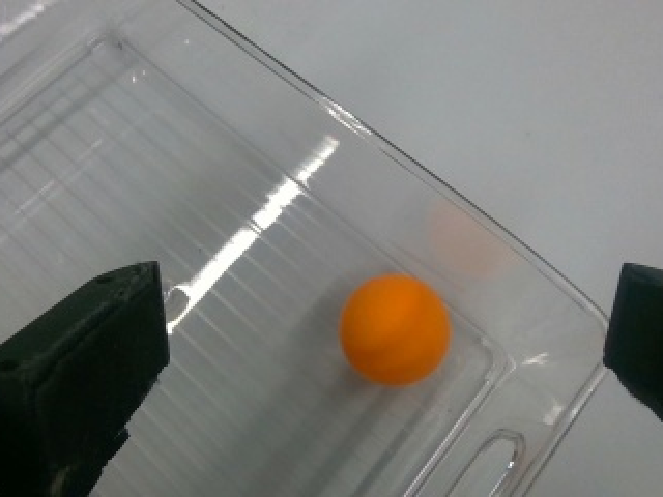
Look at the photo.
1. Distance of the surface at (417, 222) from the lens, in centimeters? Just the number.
19.8
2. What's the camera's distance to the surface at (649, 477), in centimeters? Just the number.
16.8
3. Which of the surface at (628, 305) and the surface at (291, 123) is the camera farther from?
surface at (291, 123)
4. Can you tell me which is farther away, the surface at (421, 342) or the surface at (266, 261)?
surface at (266, 261)
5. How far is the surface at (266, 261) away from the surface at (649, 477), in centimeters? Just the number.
17.3
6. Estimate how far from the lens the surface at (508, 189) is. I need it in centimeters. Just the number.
20.2
